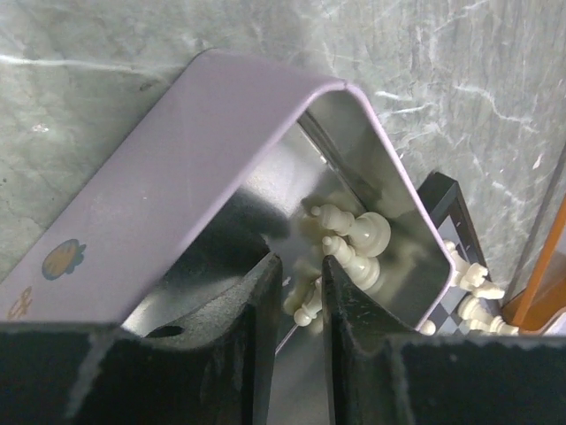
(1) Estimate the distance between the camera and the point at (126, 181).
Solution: 0.090 m
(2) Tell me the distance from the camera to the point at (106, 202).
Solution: 0.090 m
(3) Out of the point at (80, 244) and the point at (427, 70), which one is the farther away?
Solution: the point at (427, 70)
